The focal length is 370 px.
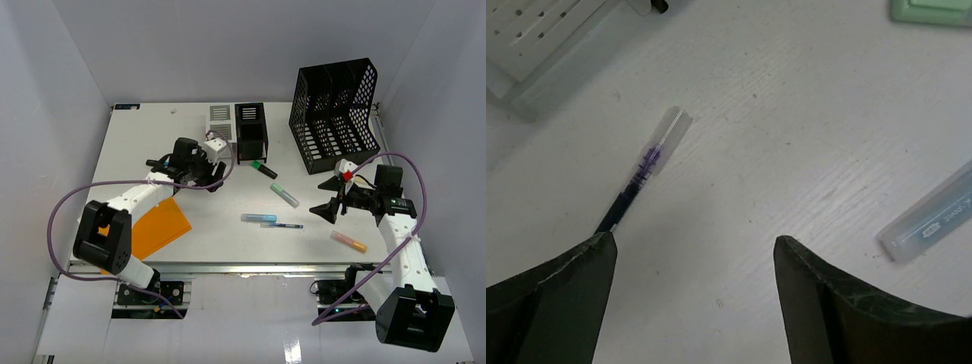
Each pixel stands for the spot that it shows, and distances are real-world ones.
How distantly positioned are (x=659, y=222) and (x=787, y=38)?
14.5 centimetres

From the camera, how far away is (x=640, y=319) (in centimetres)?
23.1

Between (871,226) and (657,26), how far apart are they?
190 millimetres

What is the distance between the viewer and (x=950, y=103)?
0.843ft

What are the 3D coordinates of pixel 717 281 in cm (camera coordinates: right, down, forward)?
(-0.8, 6.5, 23.7)

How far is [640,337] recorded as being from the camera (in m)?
0.230

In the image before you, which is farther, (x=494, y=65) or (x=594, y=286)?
(x=494, y=65)

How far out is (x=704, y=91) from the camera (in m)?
0.239

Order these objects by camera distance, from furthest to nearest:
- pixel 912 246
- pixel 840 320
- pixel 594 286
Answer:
pixel 912 246 → pixel 594 286 → pixel 840 320

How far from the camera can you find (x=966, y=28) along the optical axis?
0.259m

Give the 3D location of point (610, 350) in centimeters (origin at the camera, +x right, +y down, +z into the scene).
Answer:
(-7.7, 10.9, 22.8)

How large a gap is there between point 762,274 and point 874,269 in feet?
0.248

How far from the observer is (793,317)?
4.50 inches

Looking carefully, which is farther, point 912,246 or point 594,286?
point 912,246

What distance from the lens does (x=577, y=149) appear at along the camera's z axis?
0.750 ft

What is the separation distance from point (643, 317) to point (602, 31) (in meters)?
0.185

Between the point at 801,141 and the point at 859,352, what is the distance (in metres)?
0.190

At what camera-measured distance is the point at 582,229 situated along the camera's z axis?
22.8cm

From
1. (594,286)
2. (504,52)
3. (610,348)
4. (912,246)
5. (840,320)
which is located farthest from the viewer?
(912,246)

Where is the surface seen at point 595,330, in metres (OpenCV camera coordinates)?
(-0.045, 0.050, 0.119)

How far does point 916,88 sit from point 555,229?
0.254 meters

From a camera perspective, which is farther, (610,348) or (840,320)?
(610,348)

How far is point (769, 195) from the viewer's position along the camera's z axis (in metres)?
0.242
